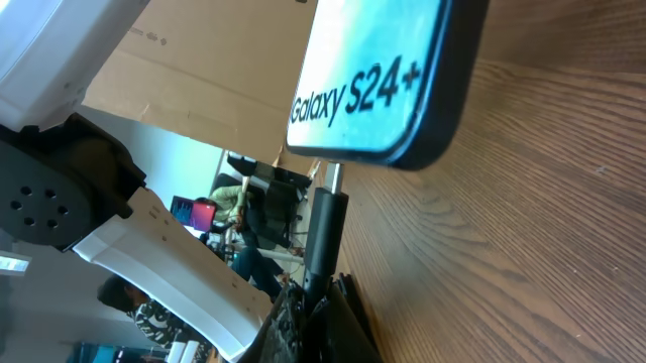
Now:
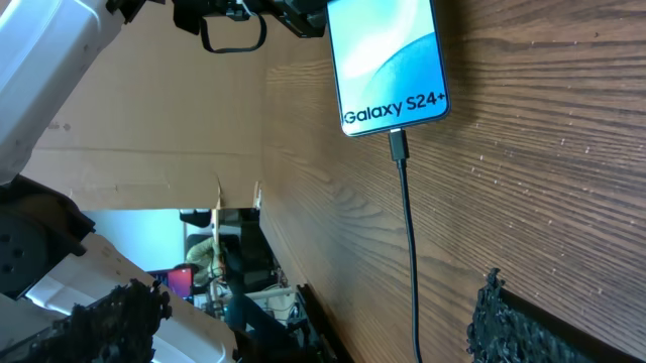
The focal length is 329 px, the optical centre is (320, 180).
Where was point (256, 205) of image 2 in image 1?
[311, 175]
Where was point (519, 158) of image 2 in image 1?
out of view
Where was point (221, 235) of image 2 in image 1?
[250, 185]
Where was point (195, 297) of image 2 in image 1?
[210, 235]
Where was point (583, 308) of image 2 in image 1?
out of view
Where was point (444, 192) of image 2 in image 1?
[600, 258]
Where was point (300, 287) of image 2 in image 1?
[342, 276]
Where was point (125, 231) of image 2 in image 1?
[166, 152]
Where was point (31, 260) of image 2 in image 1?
moved
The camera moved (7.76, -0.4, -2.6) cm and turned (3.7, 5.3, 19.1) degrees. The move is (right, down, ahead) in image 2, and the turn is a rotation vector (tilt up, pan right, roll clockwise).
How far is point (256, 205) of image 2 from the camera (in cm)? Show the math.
Same point in image 1: (311, 175)
Lens distortion: small
Without the rotation = (311, 175) rotated by (-3.7, -5.3, -19.1) degrees = (283, 204)
Shift in x = 283 - 256 = 27 px
Pixels from centre = 283 - 320 = -37 px
Depth = (focal length * move right - pixels from centre * move ahead) / shift = (329 * 7.76 - (-37) * (-2.6)) / 27 = (2553.04 - 96.2) / 27 = 2456.84 / 27 = 91.0 cm
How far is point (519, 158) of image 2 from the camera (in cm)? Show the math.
Same point in image 1: out of view, so can't triangulate
Estimated depth ~ 19.8 cm
